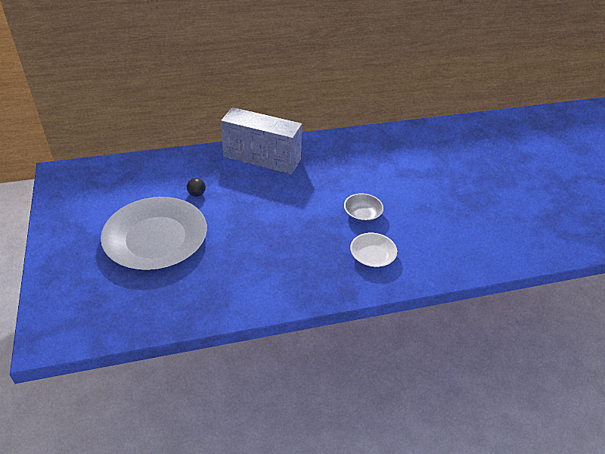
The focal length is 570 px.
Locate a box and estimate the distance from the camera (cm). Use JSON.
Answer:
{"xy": [262, 140], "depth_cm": 121.3}

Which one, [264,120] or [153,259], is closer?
[153,259]

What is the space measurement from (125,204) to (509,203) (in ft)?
2.613

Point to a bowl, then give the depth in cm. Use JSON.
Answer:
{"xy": [363, 207], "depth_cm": 117.3}

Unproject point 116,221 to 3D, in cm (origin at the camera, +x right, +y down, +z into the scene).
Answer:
(-35.8, -1.1, 110.3)

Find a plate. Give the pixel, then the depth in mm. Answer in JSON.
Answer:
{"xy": [153, 233], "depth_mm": 1098}

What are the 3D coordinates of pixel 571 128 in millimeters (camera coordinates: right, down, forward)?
(668, -245, 1418)

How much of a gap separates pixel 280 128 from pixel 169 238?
33.1 cm

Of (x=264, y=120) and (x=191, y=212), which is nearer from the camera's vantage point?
(x=191, y=212)

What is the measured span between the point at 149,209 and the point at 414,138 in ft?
2.100

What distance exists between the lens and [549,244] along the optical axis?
1.120 metres

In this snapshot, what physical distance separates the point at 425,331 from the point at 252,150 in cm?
88.4

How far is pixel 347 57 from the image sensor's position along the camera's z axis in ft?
4.869

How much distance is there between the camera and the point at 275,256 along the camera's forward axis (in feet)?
3.519

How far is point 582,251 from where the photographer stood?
3.641ft

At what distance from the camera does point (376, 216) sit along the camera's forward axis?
1149 mm

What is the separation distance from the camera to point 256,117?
4.033ft

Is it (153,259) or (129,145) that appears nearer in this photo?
(153,259)

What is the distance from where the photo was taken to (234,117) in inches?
48.28

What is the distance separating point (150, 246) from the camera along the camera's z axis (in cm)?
107.4

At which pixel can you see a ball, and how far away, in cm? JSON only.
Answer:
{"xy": [196, 187], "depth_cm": 115.8}
